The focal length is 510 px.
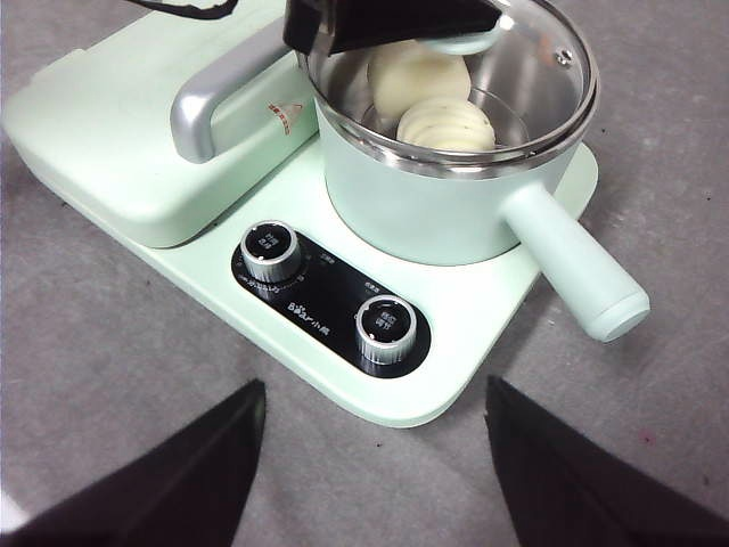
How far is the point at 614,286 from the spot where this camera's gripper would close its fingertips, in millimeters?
154

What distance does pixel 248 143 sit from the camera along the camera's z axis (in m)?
0.326

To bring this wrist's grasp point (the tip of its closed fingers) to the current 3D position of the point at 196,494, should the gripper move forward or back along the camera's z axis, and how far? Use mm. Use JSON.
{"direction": "back", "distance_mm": 38}

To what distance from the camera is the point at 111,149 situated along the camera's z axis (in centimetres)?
31.9

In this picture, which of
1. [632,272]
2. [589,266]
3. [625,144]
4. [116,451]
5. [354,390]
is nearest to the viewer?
[589,266]

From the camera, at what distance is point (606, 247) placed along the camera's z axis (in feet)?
1.281

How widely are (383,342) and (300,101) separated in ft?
0.588

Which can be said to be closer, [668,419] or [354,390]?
[354,390]

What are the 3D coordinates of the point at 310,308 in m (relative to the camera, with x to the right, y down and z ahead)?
(-0.037, 0.021, 0.297)

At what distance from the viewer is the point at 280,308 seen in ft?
0.973

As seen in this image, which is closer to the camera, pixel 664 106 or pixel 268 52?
pixel 268 52

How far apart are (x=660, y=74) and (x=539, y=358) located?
34.0 centimetres

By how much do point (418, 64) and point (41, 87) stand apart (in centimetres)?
25.6

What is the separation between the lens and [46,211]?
0.402 meters

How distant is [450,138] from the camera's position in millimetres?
285

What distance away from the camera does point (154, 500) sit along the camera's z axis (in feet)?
0.241

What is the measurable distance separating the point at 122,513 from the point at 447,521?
254 millimetres

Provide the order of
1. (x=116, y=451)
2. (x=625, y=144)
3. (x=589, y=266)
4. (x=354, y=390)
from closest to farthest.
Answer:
(x=589, y=266) → (x=354, y=390) → (x=116, y=451) → (x=625, y=144)

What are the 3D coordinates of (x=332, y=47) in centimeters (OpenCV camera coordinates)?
(-2.1, -11.6, 26.6)

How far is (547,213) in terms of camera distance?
0.848 ft

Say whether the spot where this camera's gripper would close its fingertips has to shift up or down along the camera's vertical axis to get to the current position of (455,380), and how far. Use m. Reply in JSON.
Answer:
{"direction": "down", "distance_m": 0.028}

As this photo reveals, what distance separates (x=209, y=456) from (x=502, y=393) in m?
0.060

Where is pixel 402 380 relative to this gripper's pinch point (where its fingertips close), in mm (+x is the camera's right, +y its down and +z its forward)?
(15, 28, 151)

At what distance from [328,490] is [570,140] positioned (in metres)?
0.231

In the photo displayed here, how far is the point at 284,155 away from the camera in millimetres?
353

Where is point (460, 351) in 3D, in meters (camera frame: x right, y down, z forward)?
(0.048, 0.044, 0.284)

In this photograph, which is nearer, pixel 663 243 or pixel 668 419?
pixel 668 419
